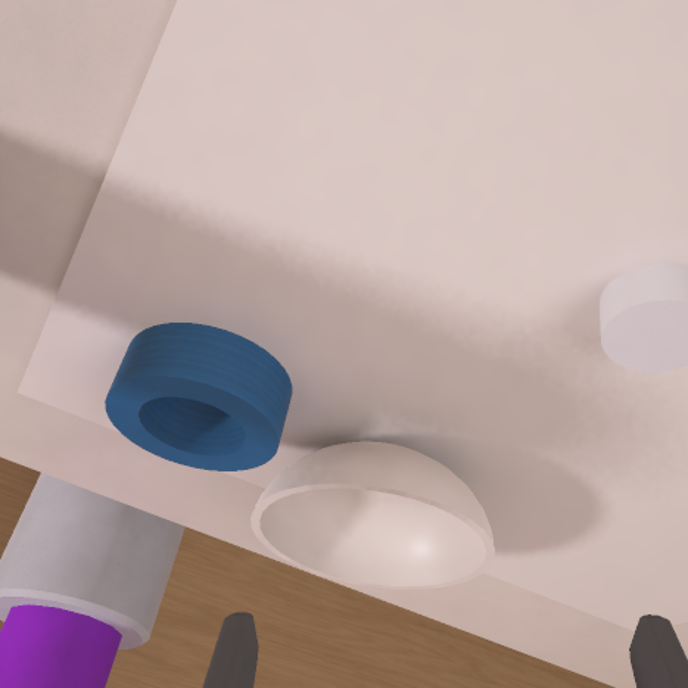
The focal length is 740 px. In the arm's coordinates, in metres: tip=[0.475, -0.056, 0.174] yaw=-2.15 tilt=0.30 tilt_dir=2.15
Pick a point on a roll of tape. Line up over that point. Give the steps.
Roll of tape: pixel (206, 377)
Spot straight below the gripper: (473, 302)
Gap right in the picture ~ -0.069 m
Gap up in the picture ~ -0.022 m
Picture right, in the arm's axes = (cos(yaw), sin(yaw)) = (cos(-2.15), sin(-2.15)) = (-0.547, -0.837)
Picture up, in the arm's axes = (-sin(yaw), cos(yaw)) = (0.837, -0.547)
Move = gap right * picture right + gap up * picture up = -0.069 * (-0.547, -0.837) + (-0.022) * (0.837, -0.547) = (0.019, 0.070) m
New position = tip + move = (0.475, -0.056) + (0.019, 0.070) = (0.494, 0.014) m
Length of the move = sqrt(0.019**2 + 0.070**2) = 0.073 m
Already lined up (within 0.02 m)? 0.073 >= 0.02, so no
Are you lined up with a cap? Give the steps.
Cap: pixel (659, 317)
Spot straight below the gripper: (473, 302)
Gap right in the picture ~ 0.041 m
Gap up in the picture ~ 0.014 m (as if seen from straight overhead; perspective puts the point's pixel below the landing spot)
Picture right, in the arm's axes = (cos(yaw), sin(yaw)) = (cos(-2.15), sin(-2.15)) = (-0.547, -0.837)
Picture up, in the arm's axes = (-sin(yaw), cos(yaw)) = (0.837, -0.547)
Move = gap right * picture right + gap up * picture up = 0.041 * (-0.547, -0.837) + 0.014 * (0.837, -0.547) = (-0.011, -0.042) m
New position = tip + move = (0.475, -0.056) + (-0.011, -0.042) = (0.464, -0.098) m
Length of the move = sqrt((-0.011)**2 + (-0.042)**2) = 0.043 m
Lined up (within 0.02 m)? 0.043 >= 0.02, so no
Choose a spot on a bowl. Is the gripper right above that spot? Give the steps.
Bowl: pixel (373, 520)
Spot straight below the gripper: (473, 302)
Gap right in the picture ~ -0.027 m
Gap up in the picture ~ -0.120 m
Picture right, in the arm's axes = (cos(yaw), sin(yaw)) = (cos(-2.15), sin(-2.15)) = (-0.547, -0.837)
Picture up, in the arm's axes = (-sin(yaw), cos(yaw)) = (0.837, -0.547)
Move = gap right * picture right + gap up * picture up = -0.027 * (-0.547, -0.837) + (-0.120) * (0.837, -0.547) = (-0.086, 0.088) m
New position = tip + move = (0.475, -0.056) + (-0.086, 0.088) = (0.389, 0.032) m
Length of the move = sqrt((-0.086)**2 + 0.088**2) = 0.123 m
Lined up (within 0.02 m)? 0.123 >= 0.02, so no
